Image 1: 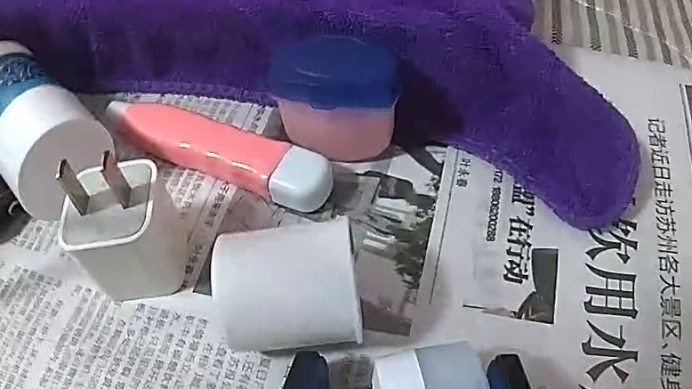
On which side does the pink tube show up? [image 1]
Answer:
left
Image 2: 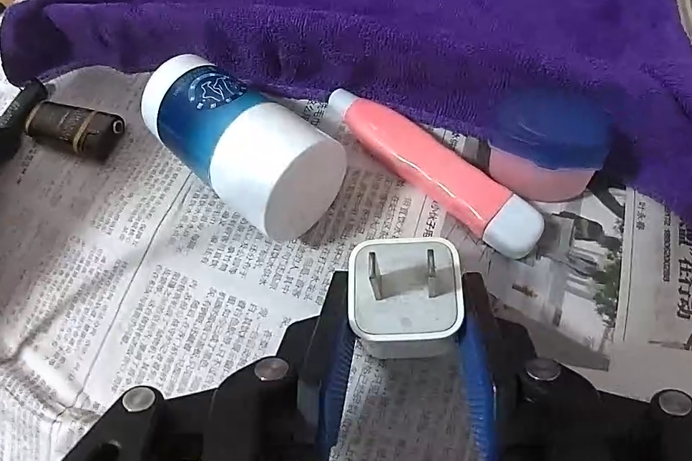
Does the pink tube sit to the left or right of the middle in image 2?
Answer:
right
